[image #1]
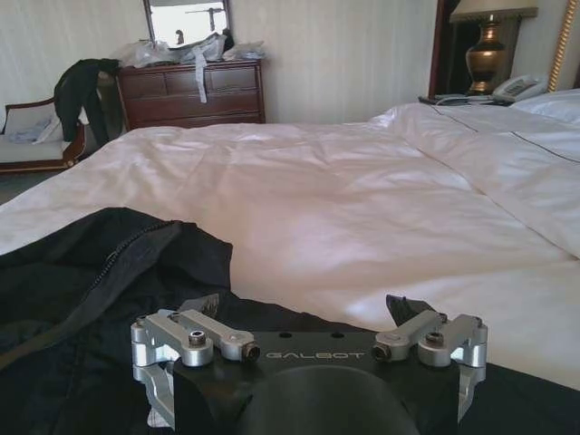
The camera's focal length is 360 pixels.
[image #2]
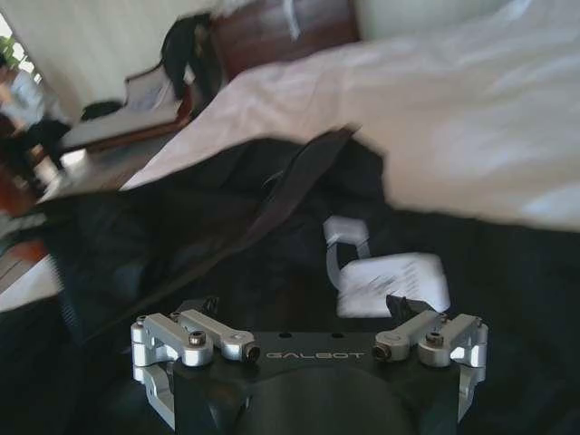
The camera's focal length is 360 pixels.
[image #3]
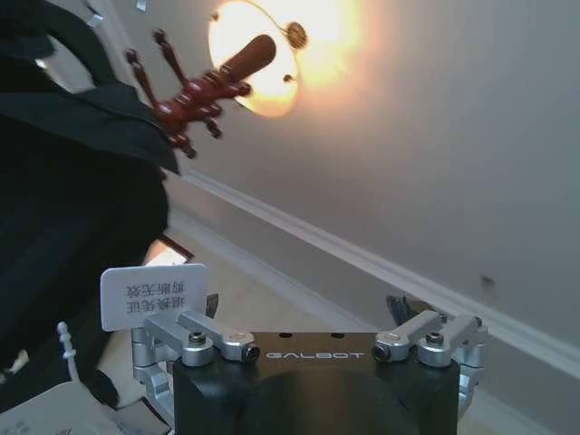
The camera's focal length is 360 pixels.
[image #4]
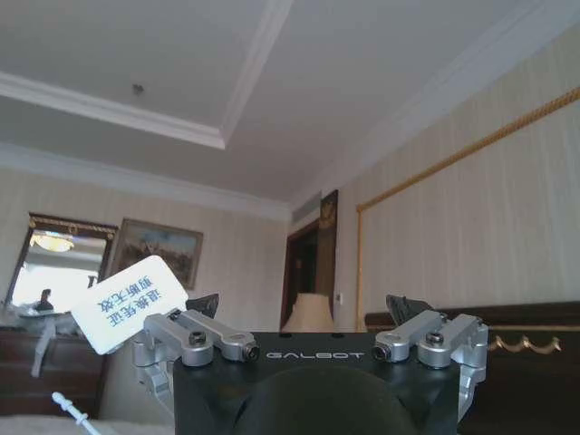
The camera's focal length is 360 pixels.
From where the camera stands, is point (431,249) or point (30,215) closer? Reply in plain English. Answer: Measured from the camera, the closer of point (431,249) and point (30,215) is point (431,249).
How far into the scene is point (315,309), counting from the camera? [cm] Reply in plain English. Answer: The camera sees point (315,309) at a depth of 255 centimetres.
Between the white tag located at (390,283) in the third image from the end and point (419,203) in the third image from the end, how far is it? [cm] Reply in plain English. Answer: A straight line from point (419,203) in the third image from the end to the white tag located at (390,283) in the third image from the end would be 16 centimetres long.
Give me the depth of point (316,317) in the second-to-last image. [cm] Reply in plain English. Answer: The depth of point (316,317) in the second-to-last image is 377 centimetres.
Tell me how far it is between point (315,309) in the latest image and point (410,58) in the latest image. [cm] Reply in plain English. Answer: Measured point to point, point (315,309) in the latest image and point (410,58) in the latest image are 172 centimetres apart.
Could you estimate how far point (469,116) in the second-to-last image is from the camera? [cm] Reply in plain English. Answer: The camera is separated from point (469,116) in the second-to-last image by 162 centimetres.
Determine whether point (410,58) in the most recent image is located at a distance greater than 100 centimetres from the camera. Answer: Yep
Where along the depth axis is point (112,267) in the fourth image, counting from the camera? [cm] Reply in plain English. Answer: By my estimate, point (112,267) in the fourth image is 341 centimetres from the camera.
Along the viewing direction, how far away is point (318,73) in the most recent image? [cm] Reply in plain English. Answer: Along the camera's viewing axis, point (318,73) in the most recent image is 215 centimetres out.
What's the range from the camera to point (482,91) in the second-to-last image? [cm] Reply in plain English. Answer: The distance between the lens and point (482,91) in the second-to-last image is 151 centimetres.
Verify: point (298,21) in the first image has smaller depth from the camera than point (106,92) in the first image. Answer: Nope
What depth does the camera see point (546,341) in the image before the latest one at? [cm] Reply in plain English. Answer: The estimated depth of point (546,341) in the image before the latest one from the camera is 223 centimetres.
